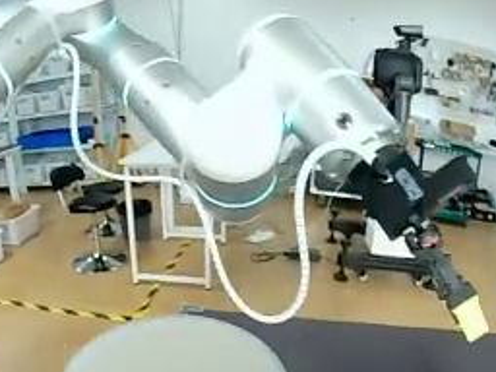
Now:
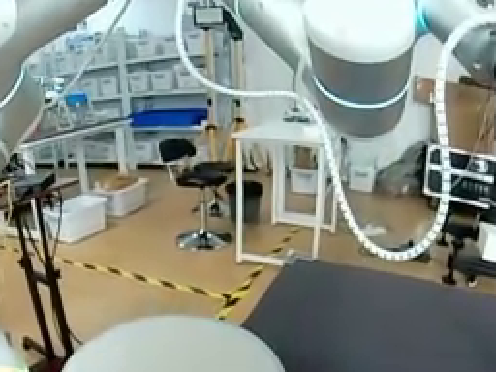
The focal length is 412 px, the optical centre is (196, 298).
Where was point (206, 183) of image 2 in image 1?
[97, 208]
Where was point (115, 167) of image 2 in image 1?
[6, 192]
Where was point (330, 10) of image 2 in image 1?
[207, 134]
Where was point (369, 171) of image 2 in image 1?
hidden
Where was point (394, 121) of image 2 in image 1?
[263, 206]
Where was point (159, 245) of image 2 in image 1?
[57, 271]
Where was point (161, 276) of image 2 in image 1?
[63, 304]
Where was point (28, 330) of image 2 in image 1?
out of view
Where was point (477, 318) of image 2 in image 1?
[347, 348]
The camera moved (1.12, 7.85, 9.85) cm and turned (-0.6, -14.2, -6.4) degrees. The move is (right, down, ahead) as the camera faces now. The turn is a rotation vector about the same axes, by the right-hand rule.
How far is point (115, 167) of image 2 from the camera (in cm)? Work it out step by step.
Match in image 1: (6, 192)
Lens distortion: too large to triangulate
Depth ≈ 444.2 cm
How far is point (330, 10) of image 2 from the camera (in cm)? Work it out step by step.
Match in image 1: (207, 134)
Lens distortion: too large to triangulate
Depth ≈ 26.0 cm
